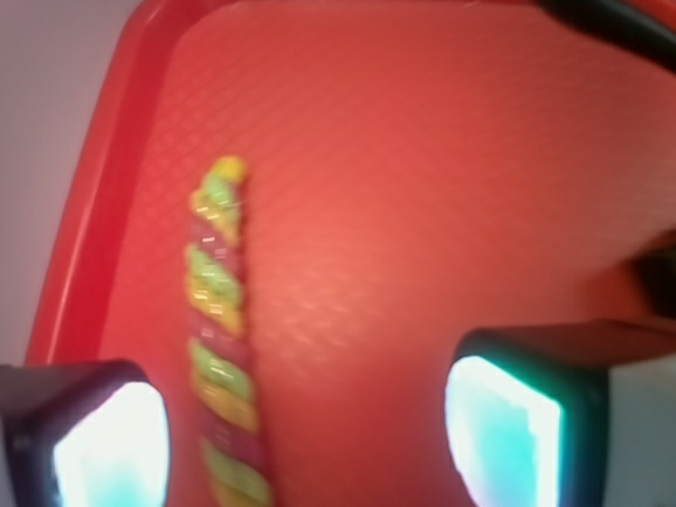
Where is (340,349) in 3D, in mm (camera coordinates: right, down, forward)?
(1, 34, 136)

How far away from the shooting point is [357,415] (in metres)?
0.130

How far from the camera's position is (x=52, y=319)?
5.07 inches

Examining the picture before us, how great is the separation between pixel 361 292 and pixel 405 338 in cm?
2.2

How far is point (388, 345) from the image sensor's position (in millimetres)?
136

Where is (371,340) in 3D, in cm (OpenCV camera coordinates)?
(1.2, 3.1, 13.7)

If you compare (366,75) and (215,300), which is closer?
(215,300)

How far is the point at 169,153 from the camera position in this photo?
0.157 meters

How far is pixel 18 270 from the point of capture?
128 mm

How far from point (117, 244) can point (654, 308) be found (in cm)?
20.5

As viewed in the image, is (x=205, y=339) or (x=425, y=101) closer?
(x=205, y=339)

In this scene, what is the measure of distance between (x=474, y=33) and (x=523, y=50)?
2.3 centimetres

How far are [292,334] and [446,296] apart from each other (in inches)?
2.22

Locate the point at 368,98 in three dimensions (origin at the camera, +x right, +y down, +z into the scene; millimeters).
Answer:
(13, -65, 162)

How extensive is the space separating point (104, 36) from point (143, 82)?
0.086 feet

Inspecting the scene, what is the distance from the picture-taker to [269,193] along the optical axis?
0.497 ft

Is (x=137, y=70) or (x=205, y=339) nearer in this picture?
(x=205, y=339)

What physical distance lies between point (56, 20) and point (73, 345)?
12.7cm

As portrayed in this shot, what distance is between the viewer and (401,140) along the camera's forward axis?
15.7 centimetres

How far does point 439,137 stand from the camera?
0.516 feet

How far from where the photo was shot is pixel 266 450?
127 mm
